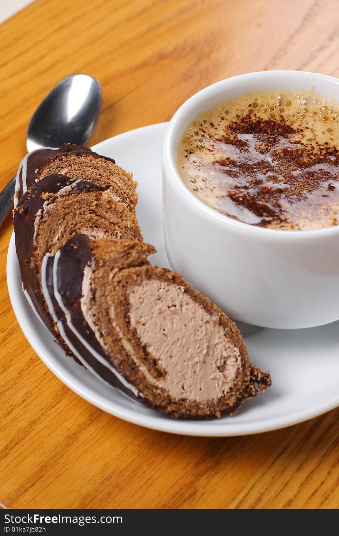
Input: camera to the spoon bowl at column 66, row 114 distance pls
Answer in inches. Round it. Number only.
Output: 14
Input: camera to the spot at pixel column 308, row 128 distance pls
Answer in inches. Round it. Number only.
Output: 11
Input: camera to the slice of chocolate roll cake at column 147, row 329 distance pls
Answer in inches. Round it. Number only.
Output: 9
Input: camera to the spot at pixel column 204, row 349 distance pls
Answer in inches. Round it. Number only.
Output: 10
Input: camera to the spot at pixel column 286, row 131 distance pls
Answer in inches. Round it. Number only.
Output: 11
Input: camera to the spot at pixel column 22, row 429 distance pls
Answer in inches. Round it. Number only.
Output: 10
